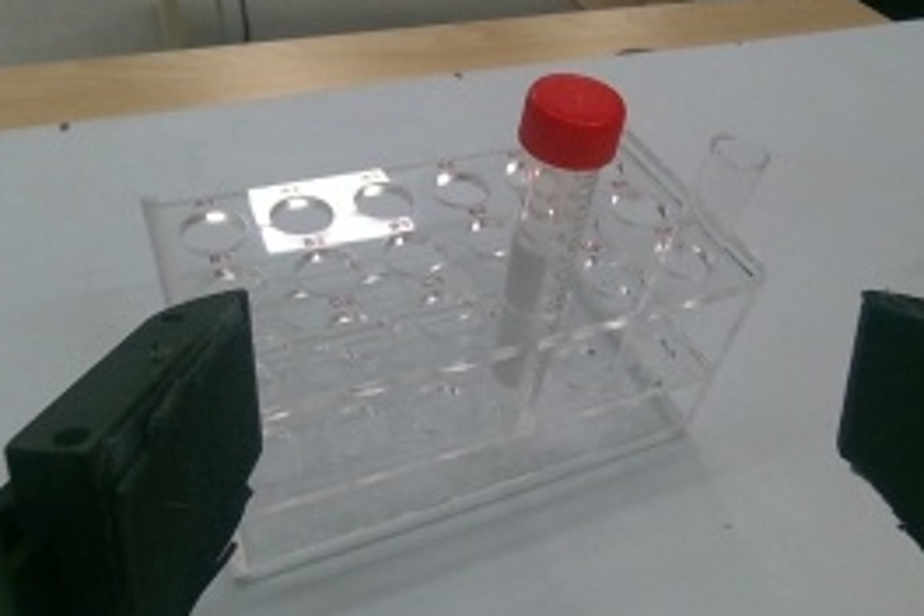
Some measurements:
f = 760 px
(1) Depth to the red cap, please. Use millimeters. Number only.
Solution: 151
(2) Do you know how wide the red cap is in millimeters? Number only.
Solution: 19
